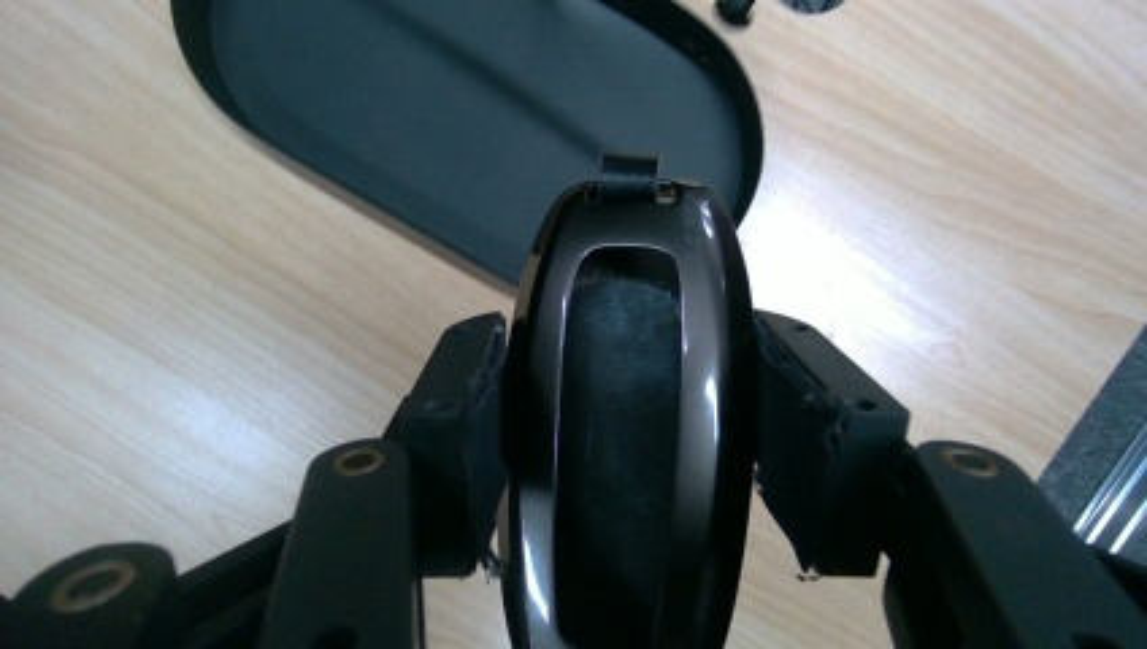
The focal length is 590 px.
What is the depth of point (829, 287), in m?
0.31
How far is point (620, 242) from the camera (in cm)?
8.7
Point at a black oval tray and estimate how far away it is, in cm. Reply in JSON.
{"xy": [447, 109], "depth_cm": 30.3}
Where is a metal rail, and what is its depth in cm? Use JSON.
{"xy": [1115, 474], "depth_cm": 96.7}
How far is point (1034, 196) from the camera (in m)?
0.30
